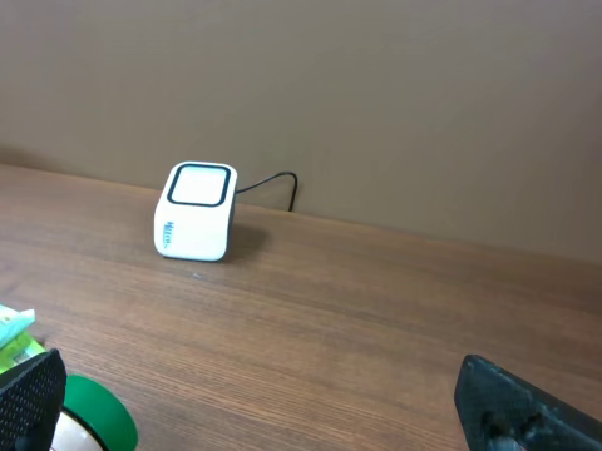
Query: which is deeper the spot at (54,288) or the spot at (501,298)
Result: The spot at (501,298), by depth.
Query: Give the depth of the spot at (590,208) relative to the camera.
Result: 57.0 cm from the camera.
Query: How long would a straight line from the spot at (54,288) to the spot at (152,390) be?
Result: About 18.4 cm, straight-line.
